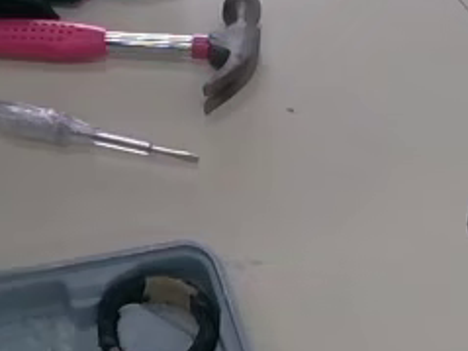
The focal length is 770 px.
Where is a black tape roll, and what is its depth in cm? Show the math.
Pixel: (143, 287)
Endpoints: (98, 331), (218, 331)
Span in pixels = 218 - 98 = 120 px
Real span: about 4.3 cm
Depth = focal length * real span / span in pixels = 770 * 4.3 / 120 = 27.6 cm
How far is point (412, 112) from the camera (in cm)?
36.5
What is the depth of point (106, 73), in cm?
39.3
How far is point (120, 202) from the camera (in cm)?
33.9
